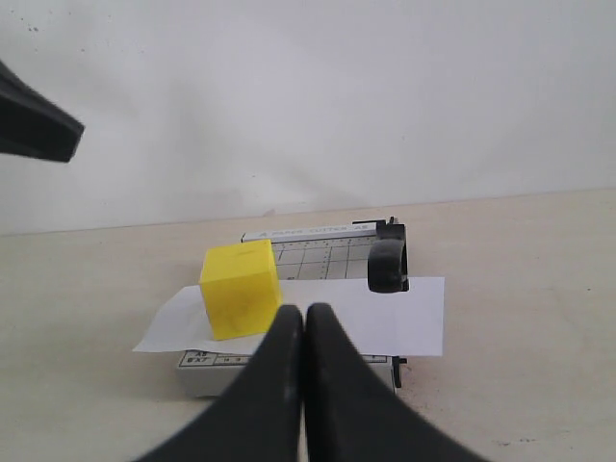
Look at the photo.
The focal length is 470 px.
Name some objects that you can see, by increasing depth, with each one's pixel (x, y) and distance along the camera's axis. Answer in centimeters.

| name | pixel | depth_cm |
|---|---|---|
| black tape roll | [387, 261] | 24.5 |
| white paper sheet | [410, 322] | 38.7 |
| yellow cube | [242, 294] | 39.5 |

